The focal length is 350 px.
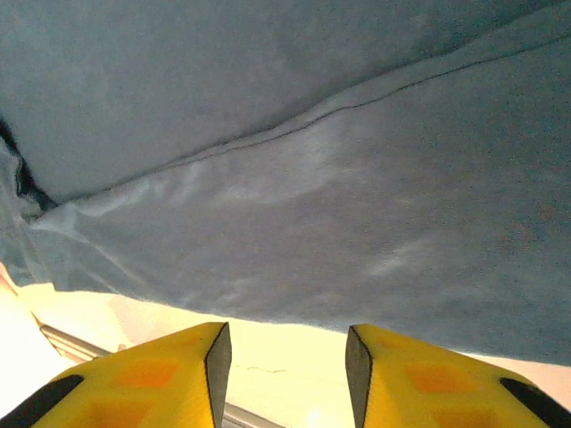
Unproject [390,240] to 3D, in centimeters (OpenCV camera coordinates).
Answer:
(4.2, 1.0, 13.8)

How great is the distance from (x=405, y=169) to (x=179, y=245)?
0.154 m

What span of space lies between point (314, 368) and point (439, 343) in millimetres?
94

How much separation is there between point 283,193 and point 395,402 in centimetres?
10.7

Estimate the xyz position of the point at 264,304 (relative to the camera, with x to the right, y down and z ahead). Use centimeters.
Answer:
(-1.2, 5.4, 21.0)

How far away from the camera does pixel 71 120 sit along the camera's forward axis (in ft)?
0.694

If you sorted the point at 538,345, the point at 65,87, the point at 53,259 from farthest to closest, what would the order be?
the point at 53,259
the point at 65,87
the point at 538,345

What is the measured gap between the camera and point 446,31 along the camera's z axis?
9.3 cm

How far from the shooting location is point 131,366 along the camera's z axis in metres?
0.069

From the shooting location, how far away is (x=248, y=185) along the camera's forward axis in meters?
0.163

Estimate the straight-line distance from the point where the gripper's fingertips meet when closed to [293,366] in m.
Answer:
0.158

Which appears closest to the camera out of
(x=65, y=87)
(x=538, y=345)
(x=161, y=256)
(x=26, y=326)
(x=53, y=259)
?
(x=538, y=345)

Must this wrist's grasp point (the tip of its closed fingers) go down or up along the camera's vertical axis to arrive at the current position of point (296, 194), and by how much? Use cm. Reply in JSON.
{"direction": "up", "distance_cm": 4.2}

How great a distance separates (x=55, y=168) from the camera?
0.259 m

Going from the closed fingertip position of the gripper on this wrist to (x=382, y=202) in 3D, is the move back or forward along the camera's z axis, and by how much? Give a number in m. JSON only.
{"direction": "forward", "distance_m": 0.037}

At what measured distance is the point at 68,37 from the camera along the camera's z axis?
173 millimetres

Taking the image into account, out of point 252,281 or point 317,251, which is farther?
point 252,281

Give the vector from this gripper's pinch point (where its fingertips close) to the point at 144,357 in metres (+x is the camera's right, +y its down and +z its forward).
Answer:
(-0.030, -0.004, -0.023)

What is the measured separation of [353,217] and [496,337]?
73 millimetres

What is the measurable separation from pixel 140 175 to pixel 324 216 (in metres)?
0.119

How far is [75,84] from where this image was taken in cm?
19.0

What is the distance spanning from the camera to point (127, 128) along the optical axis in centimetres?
18.8

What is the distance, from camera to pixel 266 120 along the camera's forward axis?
139 millimetres

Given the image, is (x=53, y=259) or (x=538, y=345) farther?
(x=53, y=259)

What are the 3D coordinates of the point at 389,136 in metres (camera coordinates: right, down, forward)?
(0.035, -0.026, 0.116)

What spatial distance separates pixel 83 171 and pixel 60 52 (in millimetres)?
82

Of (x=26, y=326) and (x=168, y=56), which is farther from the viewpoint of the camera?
(x=26, y=326)
